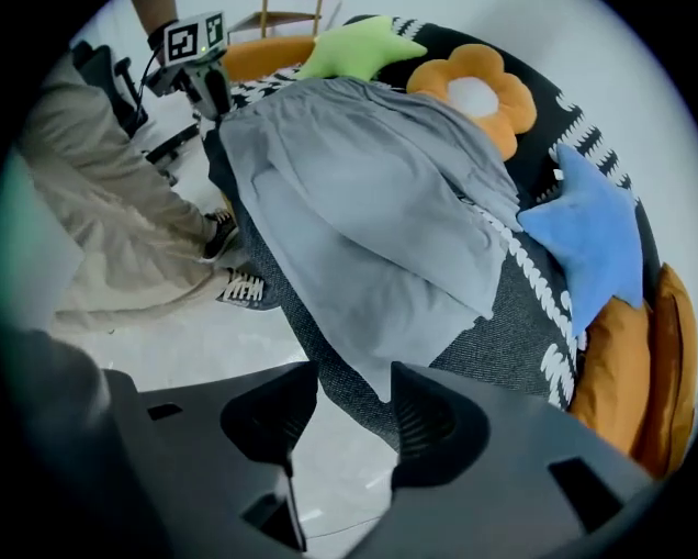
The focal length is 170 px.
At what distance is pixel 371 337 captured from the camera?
127 mm

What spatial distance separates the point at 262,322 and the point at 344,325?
1.653ft

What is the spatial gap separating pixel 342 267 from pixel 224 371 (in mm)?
637

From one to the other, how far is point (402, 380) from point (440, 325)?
0.238 feet

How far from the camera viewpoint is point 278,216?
149mm

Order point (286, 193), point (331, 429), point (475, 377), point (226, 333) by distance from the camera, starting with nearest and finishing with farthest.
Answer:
point (475, 377) → point (286, 193) → point (331, 429) → point (226, 333)

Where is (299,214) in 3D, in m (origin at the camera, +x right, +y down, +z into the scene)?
(-0.048, -0.063, 0.152)

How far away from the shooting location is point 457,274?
14.4 centimetres

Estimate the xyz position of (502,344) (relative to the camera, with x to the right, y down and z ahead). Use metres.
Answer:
(0.153, 0.065, 0.124)

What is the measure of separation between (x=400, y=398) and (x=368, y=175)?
205 mm

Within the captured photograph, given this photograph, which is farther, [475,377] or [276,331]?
[276,331]

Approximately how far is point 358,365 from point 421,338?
0.184 ft

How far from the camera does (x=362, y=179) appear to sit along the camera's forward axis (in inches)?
6.57

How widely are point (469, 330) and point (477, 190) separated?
0.221 metres

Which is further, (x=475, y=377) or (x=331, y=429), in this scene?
(x=331, y=429)

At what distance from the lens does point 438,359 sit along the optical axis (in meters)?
0.123

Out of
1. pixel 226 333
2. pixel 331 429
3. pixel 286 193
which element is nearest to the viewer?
pixel 286 193

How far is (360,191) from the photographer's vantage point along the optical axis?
6.42 inches

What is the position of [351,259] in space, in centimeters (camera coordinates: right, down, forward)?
(0.2, -1.7, 14.4)

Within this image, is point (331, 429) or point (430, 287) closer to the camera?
point (430, 287)

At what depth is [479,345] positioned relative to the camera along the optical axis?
0.410 feet

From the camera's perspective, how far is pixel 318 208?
156 millimetres

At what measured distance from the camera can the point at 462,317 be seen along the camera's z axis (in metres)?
0.131
